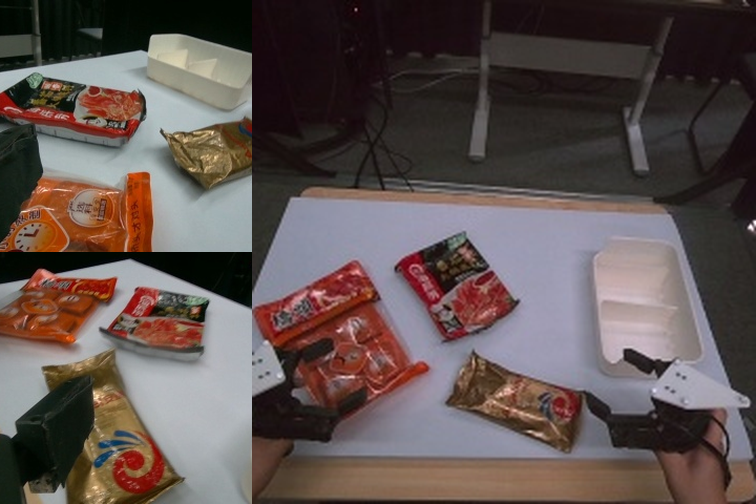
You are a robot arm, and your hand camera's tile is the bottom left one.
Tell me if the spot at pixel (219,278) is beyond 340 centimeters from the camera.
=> nope
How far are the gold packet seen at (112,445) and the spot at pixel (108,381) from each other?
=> That's roughly 8.0 centimeters.
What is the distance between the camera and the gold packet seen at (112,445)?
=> It's roughly 20.7 centimeters from the lens.
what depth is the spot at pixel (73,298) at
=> Its depth is about 43.9 centimeters.
